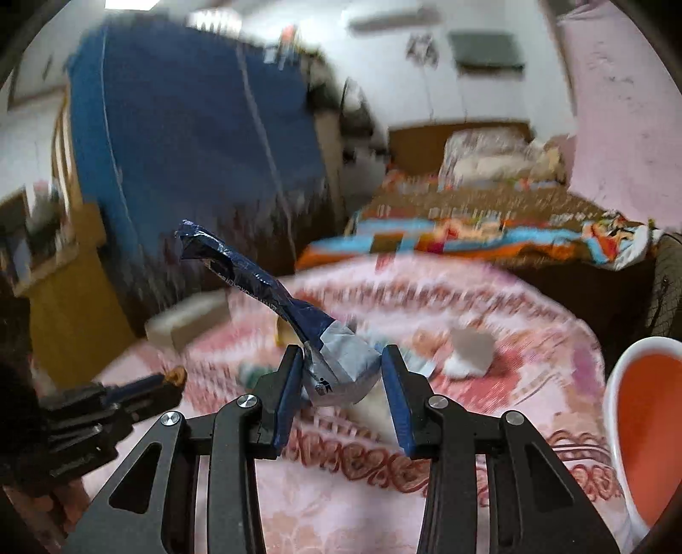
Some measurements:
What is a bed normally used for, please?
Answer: A bed is normally used for sleeping or resting.
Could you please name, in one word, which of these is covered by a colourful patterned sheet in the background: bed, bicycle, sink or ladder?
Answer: Bed
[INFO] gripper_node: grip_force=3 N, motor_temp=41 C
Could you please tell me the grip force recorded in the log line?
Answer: The grip force is 3 N.
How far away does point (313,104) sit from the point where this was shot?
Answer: roughly 1.6 m
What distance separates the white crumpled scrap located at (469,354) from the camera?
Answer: roughly 0.2 m
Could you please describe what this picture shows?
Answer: A gripper holds a crumpled dark blue and white wrapper above a table covered with a pink patterned cloth, with a bed in the background.
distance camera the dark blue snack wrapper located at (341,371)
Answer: roughly 0.1 m
